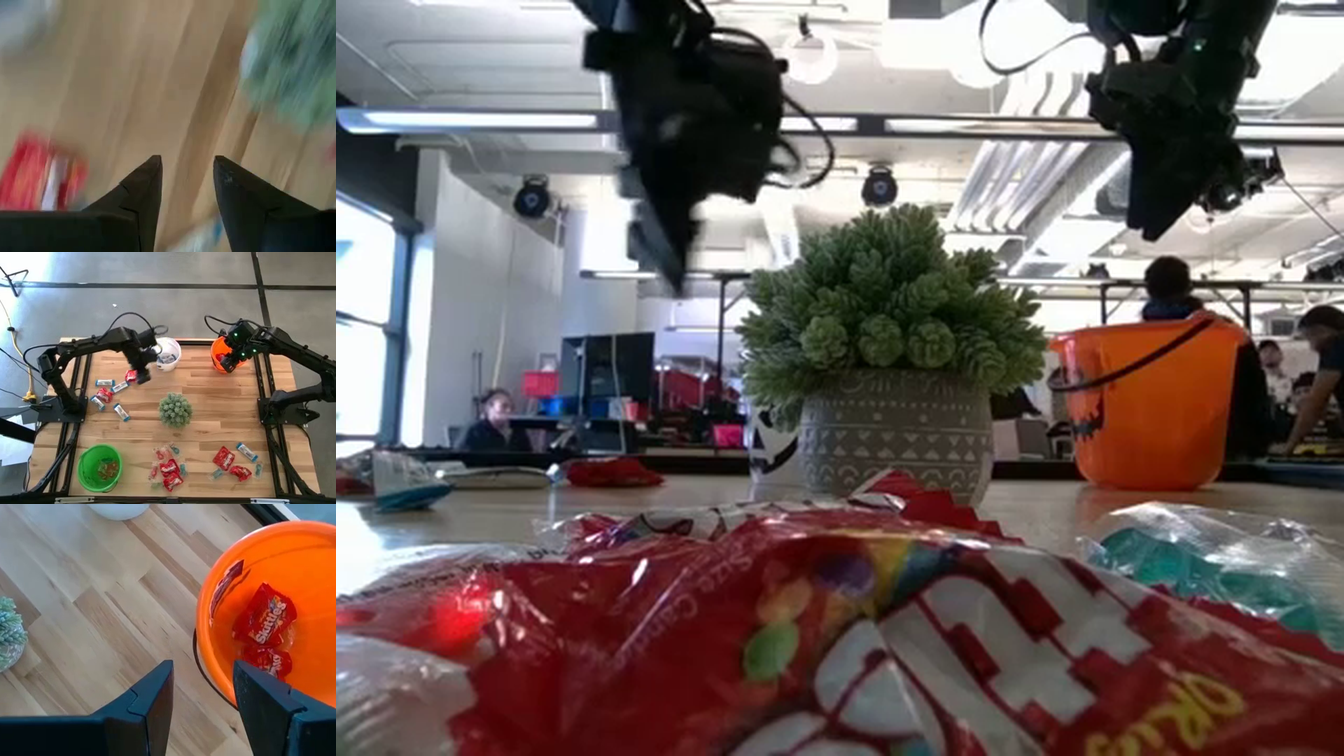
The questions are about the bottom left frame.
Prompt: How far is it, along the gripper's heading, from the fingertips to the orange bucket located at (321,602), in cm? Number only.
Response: 15.1

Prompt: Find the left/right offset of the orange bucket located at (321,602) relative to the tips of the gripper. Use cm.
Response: 14.1 to the right

